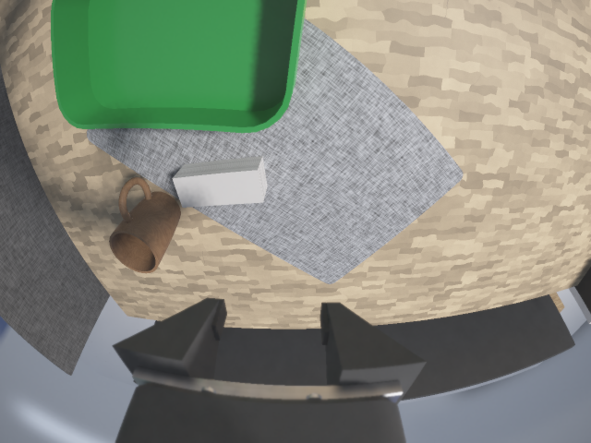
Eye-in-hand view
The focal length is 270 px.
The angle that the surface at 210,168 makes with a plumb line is 0°.
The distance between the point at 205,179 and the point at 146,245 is 14.8 centimeters.
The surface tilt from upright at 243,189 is 90°.
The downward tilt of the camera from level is 53°.
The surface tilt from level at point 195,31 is 0°.
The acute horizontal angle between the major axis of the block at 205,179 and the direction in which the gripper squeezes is 6°.
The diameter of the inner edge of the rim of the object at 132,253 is 6.6 centimeters.
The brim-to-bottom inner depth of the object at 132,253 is 9.0 centimeters.
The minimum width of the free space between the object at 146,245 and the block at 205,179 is 2.9 centimeters.
